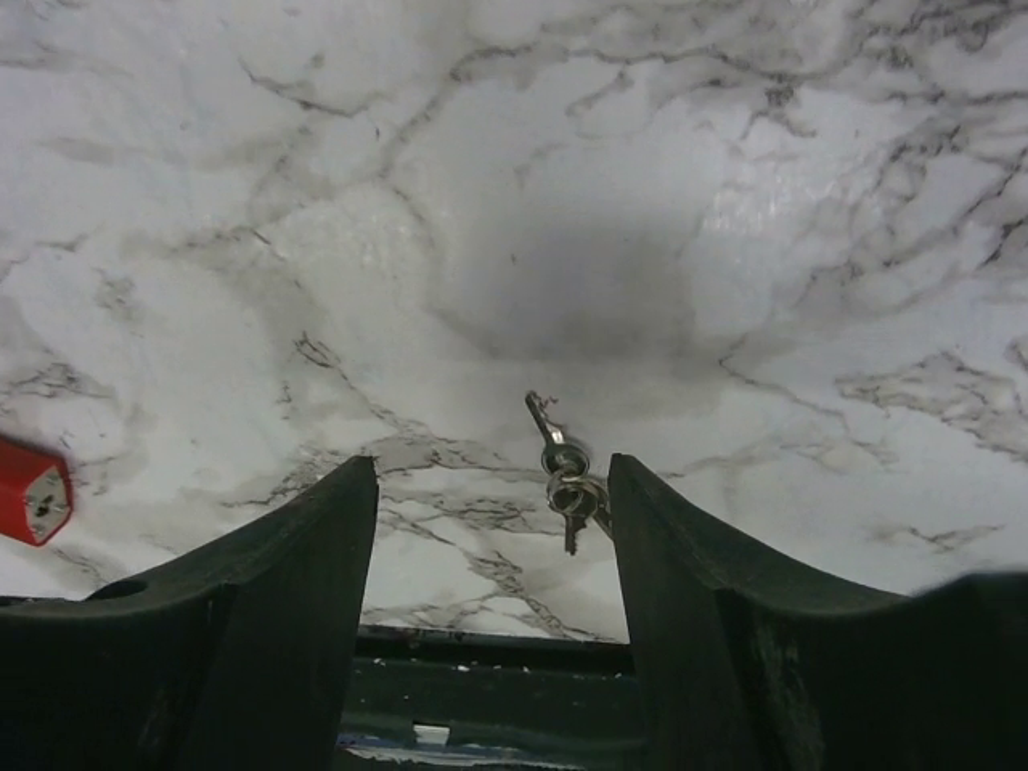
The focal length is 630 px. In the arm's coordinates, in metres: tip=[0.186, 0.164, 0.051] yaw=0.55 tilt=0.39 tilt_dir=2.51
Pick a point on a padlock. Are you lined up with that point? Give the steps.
Padlock: at (34, 474)
Where the gripper would land: (518, 388)
Error right in the picture ≈ -0.165 m
Error up in the picture ≈ -0.037 m
Picture right, in the arm's axes = (cos(yaw), sin(yaw)) = (cos(0.55), sin(0.55)) = (0.853, 0.523)
Picture up, in the arm's axes = (-sin(yaw), cos(yaw)) = (-0.523, 0.853)
Move = error right · picture right + error up · picture up = -0.165 · (0.853, 0.523) + (-0.037) · (-0.523, 0.853) = (-0.121, -0.118) m
Target = tip + move = (0.186, 0.164) + (-0.121, -0.118) = (0.065, 0.046) m
Distance to move = √((-0.121)² + (-0.118)²) = 0.169 m
Lined up (within 0.02 m)? 0.169 ≥ 0.02, so no
